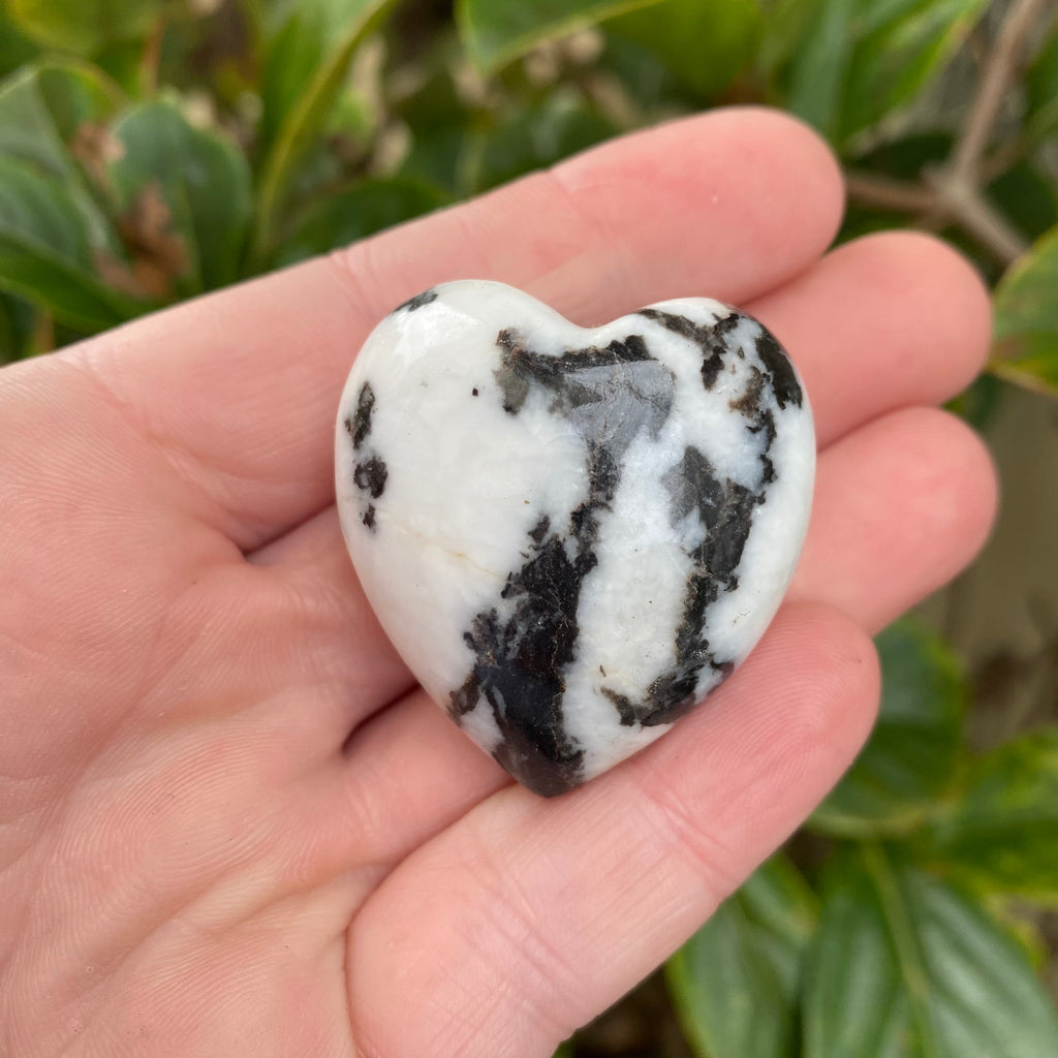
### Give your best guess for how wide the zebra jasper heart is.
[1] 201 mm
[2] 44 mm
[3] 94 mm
[2] 44 mm

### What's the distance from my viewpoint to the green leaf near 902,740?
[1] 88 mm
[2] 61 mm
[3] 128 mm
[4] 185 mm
[4] 185 mm

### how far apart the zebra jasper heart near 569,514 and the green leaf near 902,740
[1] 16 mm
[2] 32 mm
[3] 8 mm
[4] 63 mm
[4] 63 mm

